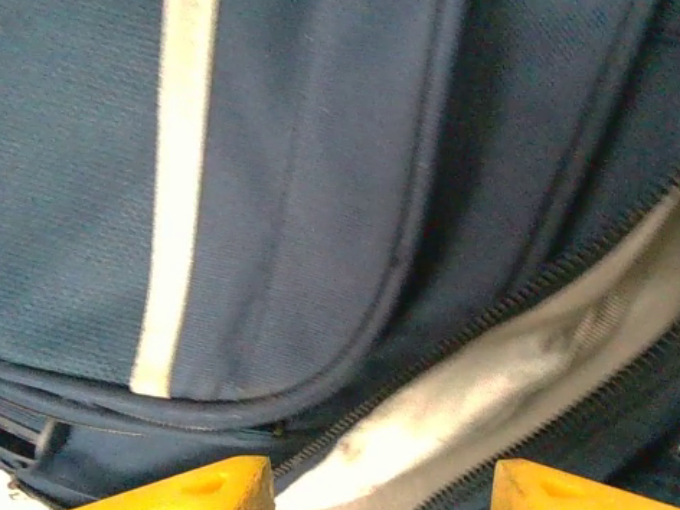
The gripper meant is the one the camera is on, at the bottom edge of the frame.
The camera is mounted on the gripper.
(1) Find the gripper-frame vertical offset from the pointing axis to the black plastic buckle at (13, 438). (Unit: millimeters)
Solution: You'd move 70mm down.
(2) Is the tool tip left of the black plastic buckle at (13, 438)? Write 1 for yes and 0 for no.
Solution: 0
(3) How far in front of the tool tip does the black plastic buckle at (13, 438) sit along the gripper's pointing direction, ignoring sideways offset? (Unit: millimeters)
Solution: Around 87mm forward.
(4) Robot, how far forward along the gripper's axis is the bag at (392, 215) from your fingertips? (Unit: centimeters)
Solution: Around 5cm forward.
